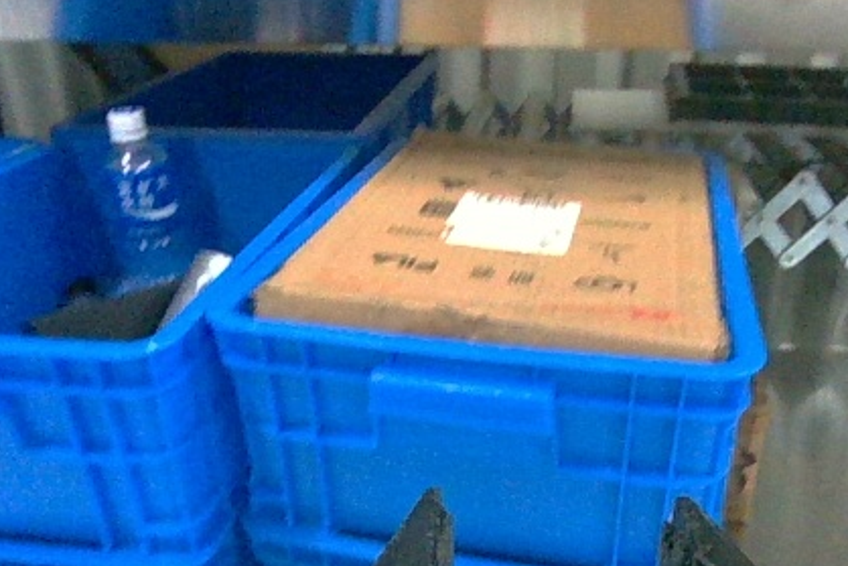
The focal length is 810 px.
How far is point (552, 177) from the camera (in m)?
0.710
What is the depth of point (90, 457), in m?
0.472
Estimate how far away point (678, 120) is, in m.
1.327
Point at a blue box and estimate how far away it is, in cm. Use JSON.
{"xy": [558, 451], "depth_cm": 46.2}
